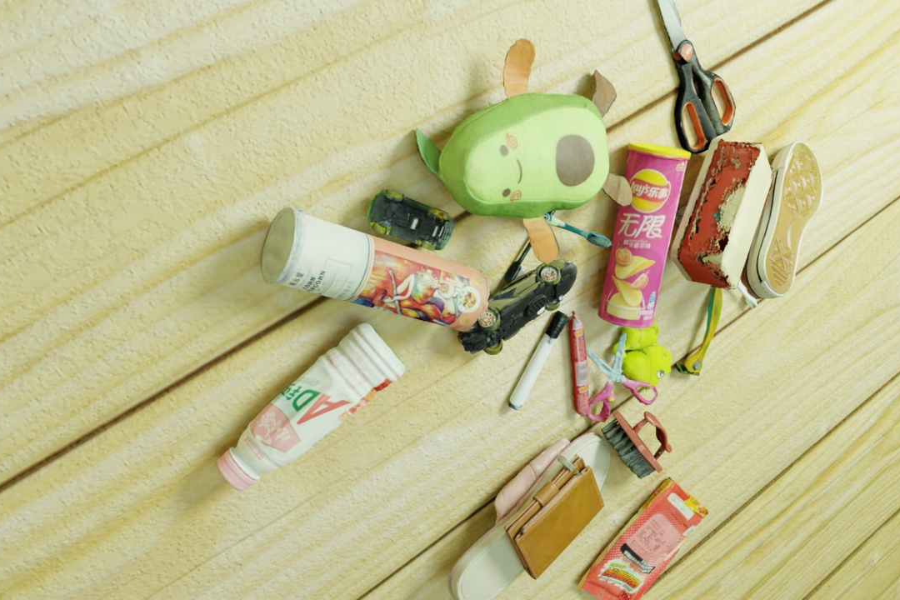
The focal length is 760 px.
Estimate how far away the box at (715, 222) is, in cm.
91.8
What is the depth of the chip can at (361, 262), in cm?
74.1
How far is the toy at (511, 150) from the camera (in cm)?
77.9
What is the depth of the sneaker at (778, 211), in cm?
100.3
